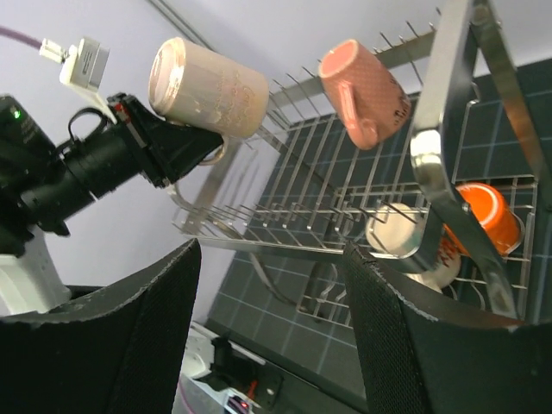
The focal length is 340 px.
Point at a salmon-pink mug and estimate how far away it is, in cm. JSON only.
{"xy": [366, 90], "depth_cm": 31.2}
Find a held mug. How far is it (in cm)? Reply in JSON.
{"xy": [211, 86], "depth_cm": 35.7}
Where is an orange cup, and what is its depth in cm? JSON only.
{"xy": [487, 211], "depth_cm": 44.7}
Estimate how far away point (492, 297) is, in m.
0.32
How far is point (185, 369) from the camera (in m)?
0.66
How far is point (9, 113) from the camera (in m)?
0.27
